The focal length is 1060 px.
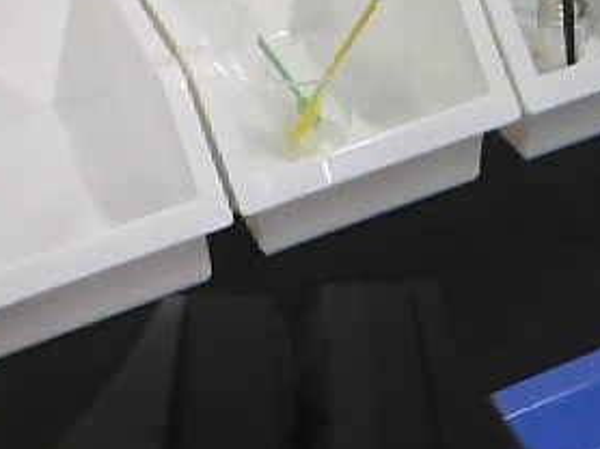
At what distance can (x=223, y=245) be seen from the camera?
0.577m

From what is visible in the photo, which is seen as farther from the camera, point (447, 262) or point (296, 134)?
point (296, 134)

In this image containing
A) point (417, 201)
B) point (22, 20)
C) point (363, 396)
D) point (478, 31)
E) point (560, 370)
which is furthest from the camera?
point (22, 20)

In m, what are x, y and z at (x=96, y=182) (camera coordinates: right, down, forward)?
(-0.119, -0.025, 0.626)

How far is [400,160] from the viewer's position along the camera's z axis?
0.533 metres

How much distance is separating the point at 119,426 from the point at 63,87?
613 mm

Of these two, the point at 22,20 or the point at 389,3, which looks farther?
the point at 22,20

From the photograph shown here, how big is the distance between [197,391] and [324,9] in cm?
61.8

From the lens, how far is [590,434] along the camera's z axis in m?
0.454

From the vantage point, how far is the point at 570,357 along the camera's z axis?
0.498 metres

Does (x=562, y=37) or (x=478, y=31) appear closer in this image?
(x=478, y=31)

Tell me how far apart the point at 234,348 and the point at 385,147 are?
1.410 feet

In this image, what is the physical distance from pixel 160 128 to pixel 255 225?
71 mm

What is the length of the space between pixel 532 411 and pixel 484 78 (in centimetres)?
18.0

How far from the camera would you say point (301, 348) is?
4.16 inches

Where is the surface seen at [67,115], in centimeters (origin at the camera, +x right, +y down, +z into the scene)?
(-14.8, -7.0, 67.9)

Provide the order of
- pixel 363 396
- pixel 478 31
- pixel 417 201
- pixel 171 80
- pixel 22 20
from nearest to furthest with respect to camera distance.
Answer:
pixel 363 396 → pixel 171 80 → pixel 478 31 → pixel 417 201 → pixel 22 20

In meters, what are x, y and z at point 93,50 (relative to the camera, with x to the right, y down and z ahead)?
(-0.127, -0.107, 0.648)

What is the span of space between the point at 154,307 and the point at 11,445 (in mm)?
96

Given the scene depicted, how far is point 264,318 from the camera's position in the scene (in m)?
0.110

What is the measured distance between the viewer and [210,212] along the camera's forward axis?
0.507m

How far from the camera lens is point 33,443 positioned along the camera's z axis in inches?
19.66

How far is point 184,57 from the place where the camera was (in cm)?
51.5
